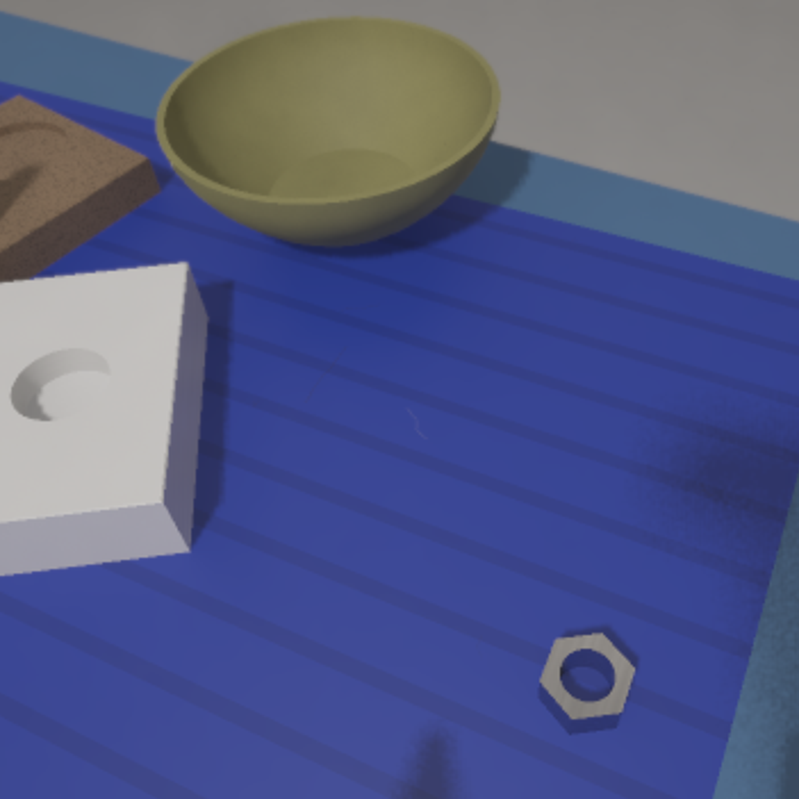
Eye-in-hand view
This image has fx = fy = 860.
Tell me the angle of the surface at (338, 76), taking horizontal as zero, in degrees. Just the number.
55
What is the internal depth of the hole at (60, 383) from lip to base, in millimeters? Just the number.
9
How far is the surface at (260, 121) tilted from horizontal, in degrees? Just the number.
48
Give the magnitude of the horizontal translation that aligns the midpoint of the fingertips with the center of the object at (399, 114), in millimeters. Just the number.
245
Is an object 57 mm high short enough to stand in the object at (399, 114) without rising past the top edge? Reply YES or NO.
NO.
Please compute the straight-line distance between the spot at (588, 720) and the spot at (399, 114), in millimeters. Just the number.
241
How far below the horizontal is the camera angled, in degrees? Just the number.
49
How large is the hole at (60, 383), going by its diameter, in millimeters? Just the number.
27
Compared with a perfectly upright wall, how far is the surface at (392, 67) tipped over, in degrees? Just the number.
31
